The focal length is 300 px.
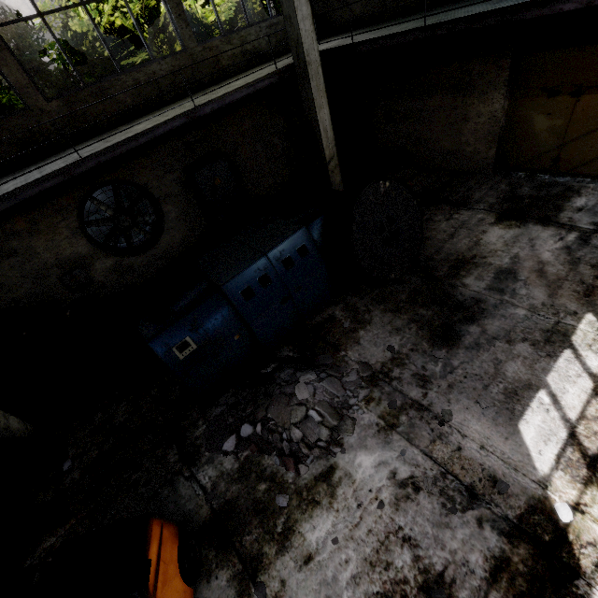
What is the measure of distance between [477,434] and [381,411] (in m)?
1.35

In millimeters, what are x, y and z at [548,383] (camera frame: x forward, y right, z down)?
(4484, 3735, 1268)

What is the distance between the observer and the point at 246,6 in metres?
15.9

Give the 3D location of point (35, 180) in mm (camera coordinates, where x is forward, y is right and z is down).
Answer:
(5316, -4677, -2102)

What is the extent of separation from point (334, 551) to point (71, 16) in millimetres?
17866

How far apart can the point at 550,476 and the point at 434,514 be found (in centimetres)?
152

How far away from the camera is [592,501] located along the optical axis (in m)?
3.47

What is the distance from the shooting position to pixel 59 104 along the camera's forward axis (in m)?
6.89

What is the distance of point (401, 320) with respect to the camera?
604 centimetres

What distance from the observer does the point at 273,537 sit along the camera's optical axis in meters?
4.05

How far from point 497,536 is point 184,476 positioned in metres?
4.47

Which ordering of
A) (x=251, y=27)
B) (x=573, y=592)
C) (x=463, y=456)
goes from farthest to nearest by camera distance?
(x=251, y=27)
(x=463, y=456)
(x=573, y=592)

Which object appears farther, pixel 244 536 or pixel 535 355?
pixel 535 355

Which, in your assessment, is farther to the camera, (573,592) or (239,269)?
(239,269)

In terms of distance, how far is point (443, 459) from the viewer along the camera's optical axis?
416cm

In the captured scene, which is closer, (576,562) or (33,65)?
(576,562)

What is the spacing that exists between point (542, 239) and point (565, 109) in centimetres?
345

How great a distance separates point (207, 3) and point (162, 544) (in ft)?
56.3

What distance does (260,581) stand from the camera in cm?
375

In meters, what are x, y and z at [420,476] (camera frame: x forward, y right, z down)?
(4.09, 1.66, 2.43)

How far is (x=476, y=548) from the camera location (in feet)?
11.4

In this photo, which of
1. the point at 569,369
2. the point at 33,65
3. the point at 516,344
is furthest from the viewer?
the point at 33,65

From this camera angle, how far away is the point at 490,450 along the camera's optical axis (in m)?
4.09
